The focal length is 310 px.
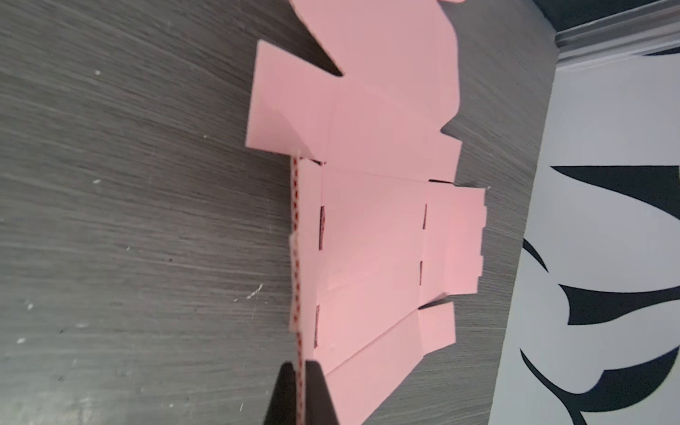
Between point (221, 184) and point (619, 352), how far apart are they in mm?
441

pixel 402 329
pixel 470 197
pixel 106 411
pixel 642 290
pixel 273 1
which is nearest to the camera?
pixel 106 411

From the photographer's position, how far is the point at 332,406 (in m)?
0.076

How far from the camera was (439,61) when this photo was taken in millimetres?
266

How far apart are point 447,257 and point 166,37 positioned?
0.873 feet

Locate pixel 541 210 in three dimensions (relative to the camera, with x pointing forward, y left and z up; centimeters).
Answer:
(44.9, -26.5, 0.3)

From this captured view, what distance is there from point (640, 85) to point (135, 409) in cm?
56.8

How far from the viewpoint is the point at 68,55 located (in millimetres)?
118

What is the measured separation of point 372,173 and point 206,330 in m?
0.138

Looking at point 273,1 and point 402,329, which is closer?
point 273,1

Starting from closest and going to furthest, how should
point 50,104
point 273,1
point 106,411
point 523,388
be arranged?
point 50,104 → point 106,411 → point 273,1 → point 523,388

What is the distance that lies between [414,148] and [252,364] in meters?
0.184

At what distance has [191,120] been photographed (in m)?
0.152

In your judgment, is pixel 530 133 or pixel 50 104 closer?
pixel 50 104

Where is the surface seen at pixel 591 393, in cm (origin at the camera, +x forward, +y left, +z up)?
(38.2, -27.1, -18.4)

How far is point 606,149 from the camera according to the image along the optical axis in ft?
1.357

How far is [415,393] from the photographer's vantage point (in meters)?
0.297

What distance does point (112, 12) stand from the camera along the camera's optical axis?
127 millimetres

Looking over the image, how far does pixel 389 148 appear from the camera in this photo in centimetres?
22.3

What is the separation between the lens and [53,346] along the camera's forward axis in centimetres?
12.6

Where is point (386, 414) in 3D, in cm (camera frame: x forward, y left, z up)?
(27.4, -3.7, -16.1)

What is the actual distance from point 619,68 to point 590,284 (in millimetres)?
248
